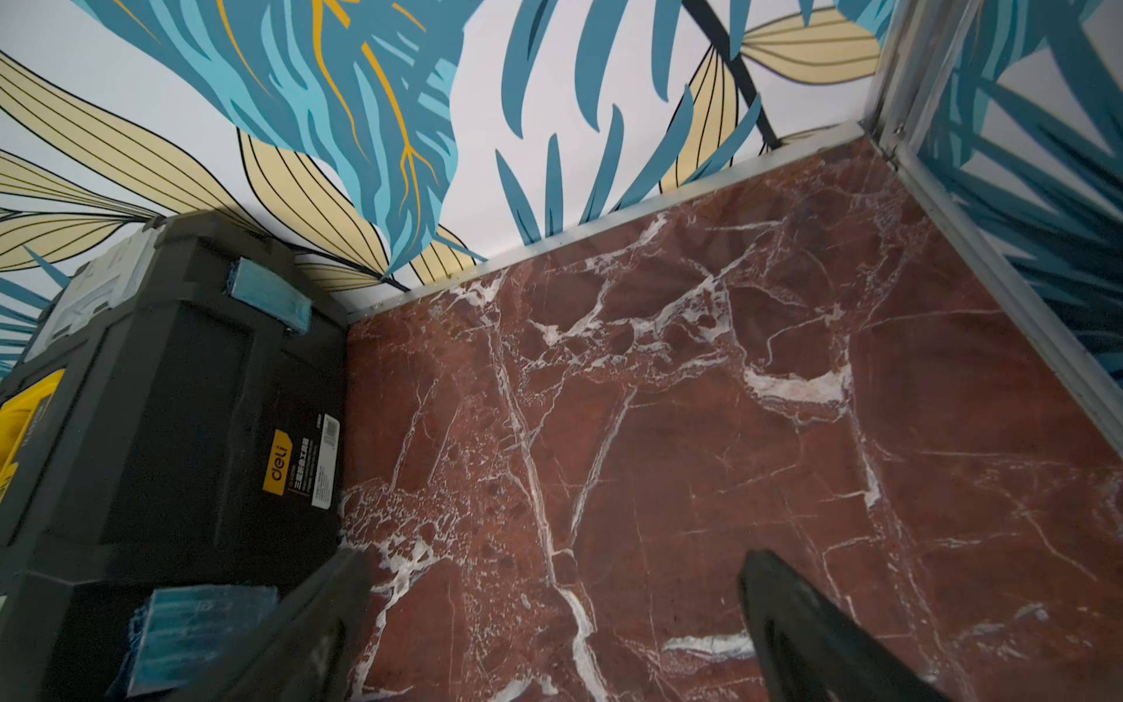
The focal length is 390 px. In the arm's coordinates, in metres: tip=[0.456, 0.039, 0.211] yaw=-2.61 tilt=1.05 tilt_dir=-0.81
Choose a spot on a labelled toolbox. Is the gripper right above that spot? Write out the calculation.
Labelled toolbox: at (182, 395)
Where the gripper would land: (662, 590)
Gap right in the picture ≈ -0.298 m
Gap up in the picture ≈ 0.106 m
Picture right, in the arm's axes = (cos(yaw), sin(yaw)) = (cos(-2.61), sin(-2.61)) = (-0.862, -0.507)
Picture up, in the arm's axes = (-sin(yaw), cos(yaw)) = (0.507, -0.862)
Move = gap right × picture right + gap up × picture up = -0.298 × (-0.862, -0.507) + 0.106 × (0.507, -0.862) = (0.311, 0.060) m
Goal = tip + move = (0.456, 0.039) + (0.311, 0.060) = (0.767, 0.099) m
Length of the move = √(0.311² + 0.060²) = 0.317 m
Lined up (within 0.02 m)? 0.317 ≥ 0.02, so no
